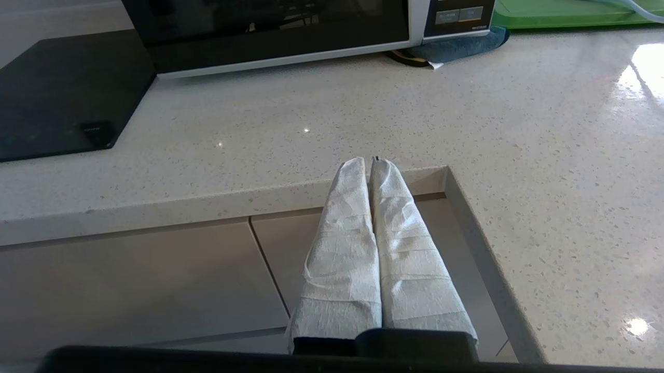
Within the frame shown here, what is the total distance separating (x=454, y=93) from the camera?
43.5 centimetres

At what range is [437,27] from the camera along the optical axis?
1.526 ft

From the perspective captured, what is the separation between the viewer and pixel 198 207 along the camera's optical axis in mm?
338

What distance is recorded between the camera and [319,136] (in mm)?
393

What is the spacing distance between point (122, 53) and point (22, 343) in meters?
0.517

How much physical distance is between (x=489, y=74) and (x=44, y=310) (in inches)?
27.35

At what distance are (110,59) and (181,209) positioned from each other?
17.66 inches

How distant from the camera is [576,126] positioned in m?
0.371

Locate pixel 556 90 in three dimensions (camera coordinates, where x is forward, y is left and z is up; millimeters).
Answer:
(423, -286, 122)

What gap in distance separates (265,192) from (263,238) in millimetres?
72

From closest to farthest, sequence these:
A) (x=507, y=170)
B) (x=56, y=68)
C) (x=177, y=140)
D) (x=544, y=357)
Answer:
(x=544, y=357) < (x=507, y=170) < (x=177, y=140) < (x=56, y=68)

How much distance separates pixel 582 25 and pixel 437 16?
0.907 feet

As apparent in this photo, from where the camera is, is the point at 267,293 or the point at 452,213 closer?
the point at 452,213

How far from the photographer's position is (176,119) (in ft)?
1.467

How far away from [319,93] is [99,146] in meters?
0.284

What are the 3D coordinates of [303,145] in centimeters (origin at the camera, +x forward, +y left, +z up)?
(38.3, 3.3, 4.7)

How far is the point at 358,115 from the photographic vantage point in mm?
416

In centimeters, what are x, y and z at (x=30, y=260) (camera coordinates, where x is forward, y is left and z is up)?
(36.8, 33.6, -8.3)

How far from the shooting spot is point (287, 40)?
458 millimetres

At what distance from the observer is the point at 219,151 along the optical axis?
388 millimetres

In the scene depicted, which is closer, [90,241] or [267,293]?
[90,241]

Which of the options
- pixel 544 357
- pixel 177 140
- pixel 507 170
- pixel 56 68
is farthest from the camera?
pixel 56 68
